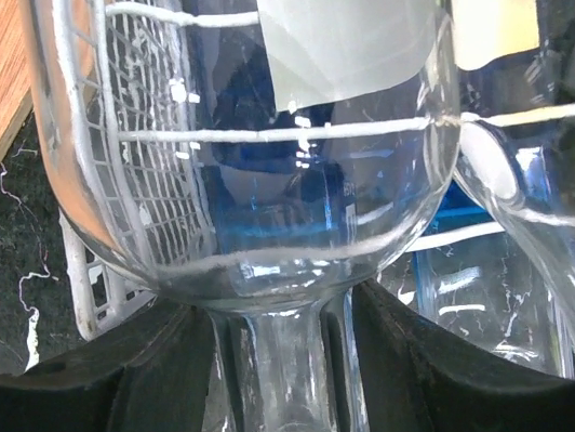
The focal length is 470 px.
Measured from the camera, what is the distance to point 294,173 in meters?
0.113

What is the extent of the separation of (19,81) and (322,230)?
0.216m

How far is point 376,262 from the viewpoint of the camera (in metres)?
0.121

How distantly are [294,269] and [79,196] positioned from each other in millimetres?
55

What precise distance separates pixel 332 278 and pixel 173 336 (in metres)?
0.042

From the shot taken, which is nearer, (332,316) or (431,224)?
(332,316)

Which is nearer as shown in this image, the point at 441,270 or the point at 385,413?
the point at 385,413

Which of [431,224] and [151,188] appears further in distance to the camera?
[431,224]

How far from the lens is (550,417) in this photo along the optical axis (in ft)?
0.136

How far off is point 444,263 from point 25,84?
24.8 cm

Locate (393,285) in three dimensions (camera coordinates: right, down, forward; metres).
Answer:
(0.060, 0.039, 0.264)

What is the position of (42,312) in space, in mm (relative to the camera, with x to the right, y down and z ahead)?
(-140, 55, 265)

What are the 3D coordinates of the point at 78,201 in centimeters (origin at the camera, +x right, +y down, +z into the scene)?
(-5.1, -0.3, 11.5)

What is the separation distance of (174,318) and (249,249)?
2.3cm

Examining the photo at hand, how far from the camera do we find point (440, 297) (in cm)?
26.4

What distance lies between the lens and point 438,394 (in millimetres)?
64

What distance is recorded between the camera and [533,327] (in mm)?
265

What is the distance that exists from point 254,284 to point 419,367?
0.048 meters

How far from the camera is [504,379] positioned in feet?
0.220

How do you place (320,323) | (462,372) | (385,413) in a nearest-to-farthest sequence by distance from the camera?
1. (462,372)
2. (385,413)
3. (320,323)

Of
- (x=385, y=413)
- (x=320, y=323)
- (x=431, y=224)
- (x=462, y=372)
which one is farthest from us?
(x=431, y=224)

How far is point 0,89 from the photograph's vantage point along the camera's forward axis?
24.9cm

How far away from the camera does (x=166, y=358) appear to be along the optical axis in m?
0.087
